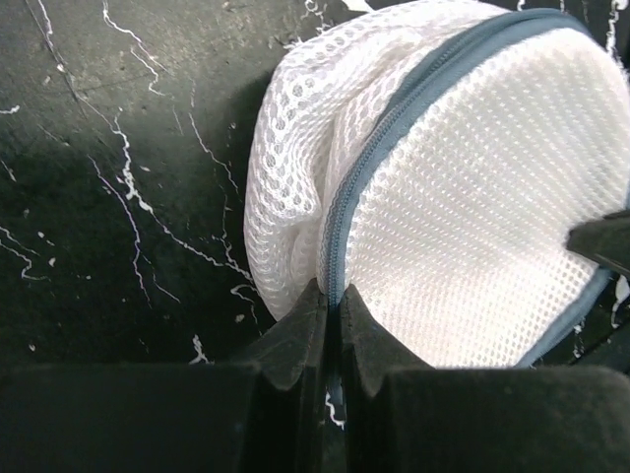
The spot at [27, 262] appears at a camera distance of 5.4 in.
The spot at [389, 73] appears at a camera distance of 4.5 in.
The spot at [534, 146] appears at a camera distance of 5.8 in.
The spot at [300, 86] appears at a camera distance of 4.6 in.
